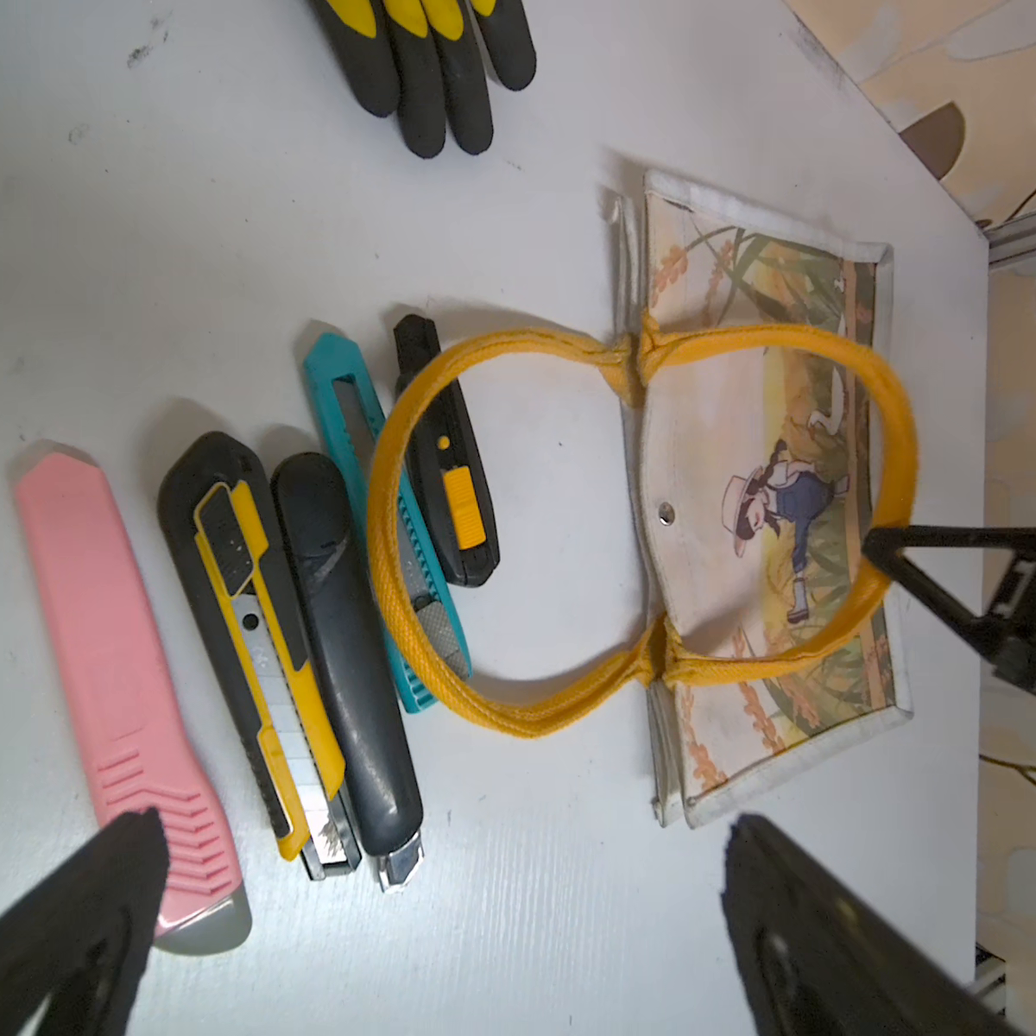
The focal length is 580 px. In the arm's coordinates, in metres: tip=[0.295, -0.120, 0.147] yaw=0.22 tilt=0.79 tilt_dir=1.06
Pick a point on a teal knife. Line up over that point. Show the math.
Teal knife: at (348, 420)
Going straight down, the gripper lands at: (249, 708)
Offset right in the image ≈ 0.038 m
Offset up in the image ≈ 0.095 m
Image right, in the arm's axes = (cos(yaw), sin(yaw)) = (cos(0.22), sin(0.22)) = (0.976, 0.218)
Image up, in the arm's axes = (-sin(yaw), cos(yaw)) = (-0.218, 0.976)
Move = offset right × image right + offset up × image up = 0.038 × (0.976, 0.218) + 0.095 × (-0.218, 0.976) = (0.016, 0.101) m
New position = tip + move = (0.295, -0.120) + (0.016, 0.101) = (0.311, -0.019) m
Distance to move = √(0.016² + 0.101²) = 0.102 m
Lined up before the move (within 0.02 m)? 0.102 ≥ 0.02, so no
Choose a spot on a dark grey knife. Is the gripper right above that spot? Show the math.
Dark grey knife: at (344, 645)
Going straight down, the gripper lands at: (249, 708)
Offset right in the image ≈ 0.033 m
Offset up in the image ≈ 0.016 m
Image right, in the arm's axes = (cos(yaw), sin(yaw)) = (cos(0.22), sin(0.22)) = (0.976, 0.218)
Image up, in the arm's axes = (-sin(yaw), cos(yaw)) = (-0.218, 0.976)
Move = offset right × image right + offset up × image up = 0.033 × (0.976, 0.218) + 0.016 × (-0.218, 0.976) = (0.029, 0.023) m
New position = tip + move = (0.295, -0.120) + (0.029, 0.023) = (0.324, -0.097) m
Distance to move = √(0.029² + 0.023²) = 0.037 m
Lined up (within 0.02 m)? 0.037 ≥ 0.02, so no
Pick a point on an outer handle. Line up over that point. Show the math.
Outer handle: at (378, 502)
Going straight down, the gripper lands at: (249, 708)
Offset right in the image ≈ 0.045 m
Offset up in the image ≈ 0.065 m
Image right, in the arm's axes = (cos(yaw), sin(yaw)) = (cos(0.22), sin(0.22)) = (0.976, 0.218)
Image up, in the arm's axes = (-sin(yaw), cos(yaw)) = (-0.218, 0.976)
Move = offset right × image right + offset up × image up = 0.045 × (0.976, 0.218) + 0.065 × (-0.218, 0.976) = (0.030, 0.073) m
New position = tip + move = (0.295, -0.120) + (0.030, 0.073) = (0.325, -0.047) m
Distance to move = √(0.030² + 0.073²) = 0.079 m
Lined up before the move (within 0.02 m)? 0.079 ≥ 0.02, so no
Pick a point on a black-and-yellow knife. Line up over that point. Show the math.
Black-and-yellow knife: at (244, 628)
Going straight down, the gripper lands at: (249, 708)
Offset right in the image ≈ -0.001 m
Offset up in the image ≈ 0.024 m
Image right, in the arm's axes = (cos(yaw), sin(yaw)) = (cos(0.22), sin(0.22)) = (0.976, 0.218)
Image up, in the arm's axes = (-sin(yaw), cos(yaw)) = (-0.218, 0.976)
Move = offset right × image right + offset up × image up = -0.001 × (0.976, 0.218) + 0.024 × (-0.218, 0.976) = (-0.006, 0.023) m
New position = tip + move = (0.295, -0.120) + (-0.006, 0.023) = (0.289, -0.097) m
Distance to move = √((-0.006)² + 0.023²) = 0.024 m
Lined up before the move (within 0.02 m)? 0.024 ≥ 0.02, so no
